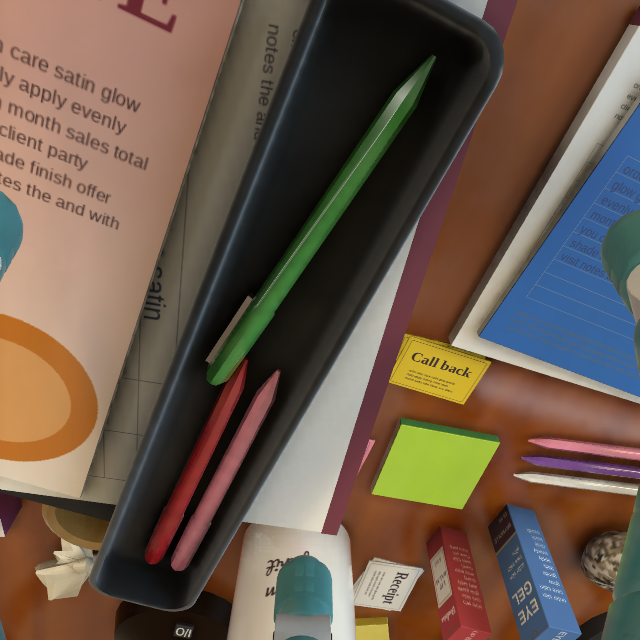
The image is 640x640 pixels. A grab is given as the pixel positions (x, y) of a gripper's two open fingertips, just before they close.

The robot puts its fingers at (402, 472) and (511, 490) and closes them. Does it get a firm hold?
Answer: No

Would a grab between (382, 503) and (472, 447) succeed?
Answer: No

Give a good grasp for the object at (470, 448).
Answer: [[374, 453], [486, 473]]

